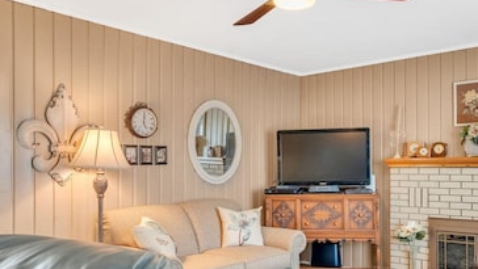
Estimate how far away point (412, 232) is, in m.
4.62
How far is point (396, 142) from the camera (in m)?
4.93
